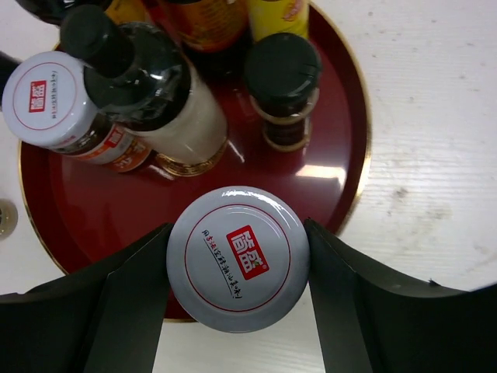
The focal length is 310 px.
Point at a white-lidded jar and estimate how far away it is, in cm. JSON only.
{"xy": [238, 256], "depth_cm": 12.8}
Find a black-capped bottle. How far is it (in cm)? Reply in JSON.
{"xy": [140, 81], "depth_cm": 15.9}
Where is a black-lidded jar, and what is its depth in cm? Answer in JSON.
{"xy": [282, 74], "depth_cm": 15.7}
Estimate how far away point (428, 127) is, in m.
0.247
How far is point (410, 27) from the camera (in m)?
0.260
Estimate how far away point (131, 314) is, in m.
0.092
